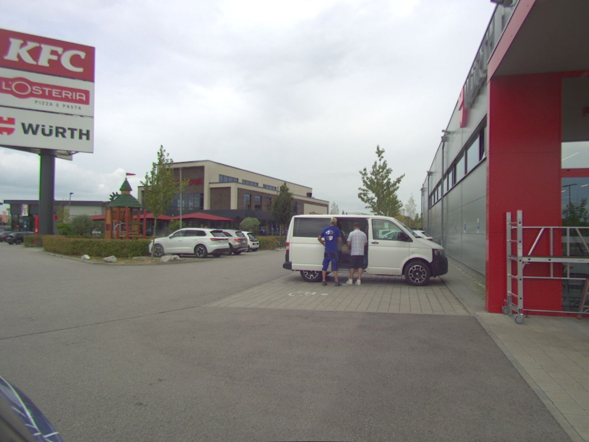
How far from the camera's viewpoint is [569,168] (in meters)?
5.88

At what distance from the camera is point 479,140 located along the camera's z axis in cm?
1104

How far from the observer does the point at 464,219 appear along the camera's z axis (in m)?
13.0

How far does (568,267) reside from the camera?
5.83 meters

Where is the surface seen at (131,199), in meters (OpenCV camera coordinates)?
(-11.53, -1.50, 26.61)

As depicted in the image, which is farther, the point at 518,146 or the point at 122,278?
the point at 122,278

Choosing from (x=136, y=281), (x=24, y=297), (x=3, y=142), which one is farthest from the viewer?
(x=3, y=142)

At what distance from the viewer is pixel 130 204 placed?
2636 cm

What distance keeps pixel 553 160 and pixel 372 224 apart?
6.25 metres

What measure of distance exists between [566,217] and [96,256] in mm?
23287

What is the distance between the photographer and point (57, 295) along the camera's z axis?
29.4 feet

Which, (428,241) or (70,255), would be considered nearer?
(428,241)

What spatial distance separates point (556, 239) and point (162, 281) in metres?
10.2

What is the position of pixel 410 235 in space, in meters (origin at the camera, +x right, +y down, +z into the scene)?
(3.21, 0.39, 9.98)

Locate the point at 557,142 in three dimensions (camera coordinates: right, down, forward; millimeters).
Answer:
(4367, -1271, 5900)

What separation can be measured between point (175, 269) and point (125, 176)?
1443cm

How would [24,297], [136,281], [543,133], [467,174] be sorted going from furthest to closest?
[467,174] → [136,281] → [24,297] → [543,133]

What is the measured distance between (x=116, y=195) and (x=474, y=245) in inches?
945

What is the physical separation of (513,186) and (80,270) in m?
15.5

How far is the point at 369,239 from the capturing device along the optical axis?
10.3m

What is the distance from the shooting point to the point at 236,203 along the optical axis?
41528mm

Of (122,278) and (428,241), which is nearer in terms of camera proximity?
(428,241)

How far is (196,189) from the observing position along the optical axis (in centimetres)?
4401
